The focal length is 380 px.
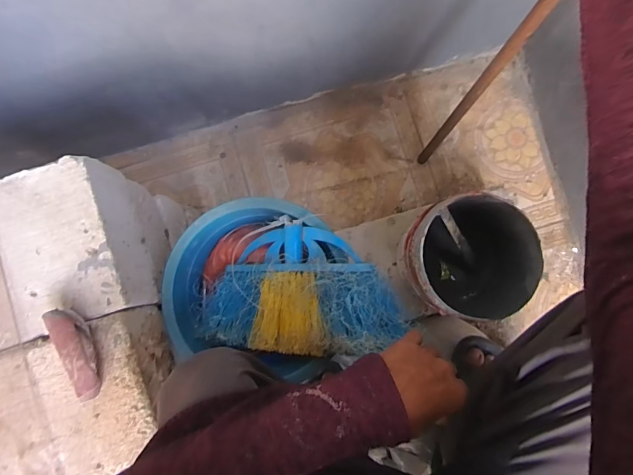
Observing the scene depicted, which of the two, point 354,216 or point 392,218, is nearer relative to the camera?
point 392,218

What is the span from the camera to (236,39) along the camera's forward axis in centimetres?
60.7

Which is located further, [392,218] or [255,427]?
[392,218]

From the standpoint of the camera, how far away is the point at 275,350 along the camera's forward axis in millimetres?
502

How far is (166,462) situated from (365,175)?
678 millimetres

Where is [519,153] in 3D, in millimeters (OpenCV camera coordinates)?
(445, -185, 837)

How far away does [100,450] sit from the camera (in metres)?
0.436

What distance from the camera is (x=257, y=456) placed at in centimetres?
29.0

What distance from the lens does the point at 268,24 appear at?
590 millimetres

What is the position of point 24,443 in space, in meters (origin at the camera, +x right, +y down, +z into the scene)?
(-0.329, 0.232, 0.437)

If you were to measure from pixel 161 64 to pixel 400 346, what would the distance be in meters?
0.564

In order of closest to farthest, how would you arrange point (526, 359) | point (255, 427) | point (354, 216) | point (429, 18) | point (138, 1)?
point (255, 427) < point (526, 359) < point (138, 1) < point (429, 18) < point (354, 216)

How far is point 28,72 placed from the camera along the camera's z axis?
22.92 inches

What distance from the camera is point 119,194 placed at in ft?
1.750

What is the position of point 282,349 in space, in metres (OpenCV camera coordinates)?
(-0.044, 0.145, 0.498)

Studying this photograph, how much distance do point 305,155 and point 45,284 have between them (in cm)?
56.3

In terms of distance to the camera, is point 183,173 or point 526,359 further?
point 183,173

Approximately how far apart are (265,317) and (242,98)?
49.9cm

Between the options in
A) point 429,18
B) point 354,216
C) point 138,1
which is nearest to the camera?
point 138,1

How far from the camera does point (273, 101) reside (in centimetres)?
84.9

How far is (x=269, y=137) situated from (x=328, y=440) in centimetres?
71.6

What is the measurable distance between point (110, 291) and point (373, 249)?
45.5cm

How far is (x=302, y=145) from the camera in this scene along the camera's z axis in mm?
875
